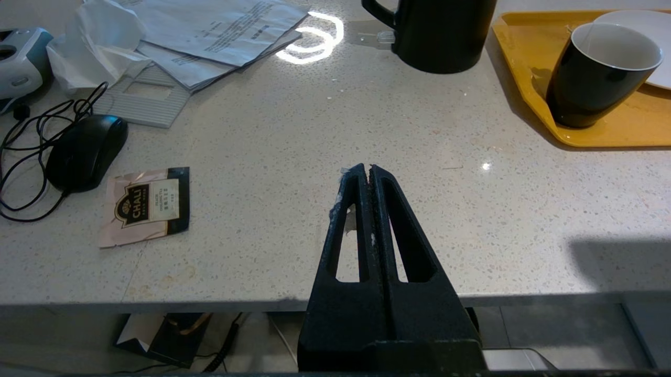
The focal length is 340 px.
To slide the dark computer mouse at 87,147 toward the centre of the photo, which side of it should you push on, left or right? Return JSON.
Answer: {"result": "left"}
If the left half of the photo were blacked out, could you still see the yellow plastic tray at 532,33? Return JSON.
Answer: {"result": "yes"}
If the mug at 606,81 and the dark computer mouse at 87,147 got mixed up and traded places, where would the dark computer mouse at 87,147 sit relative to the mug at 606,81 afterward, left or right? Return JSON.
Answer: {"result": "right"}
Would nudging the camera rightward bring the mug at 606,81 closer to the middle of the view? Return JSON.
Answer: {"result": "yes"}
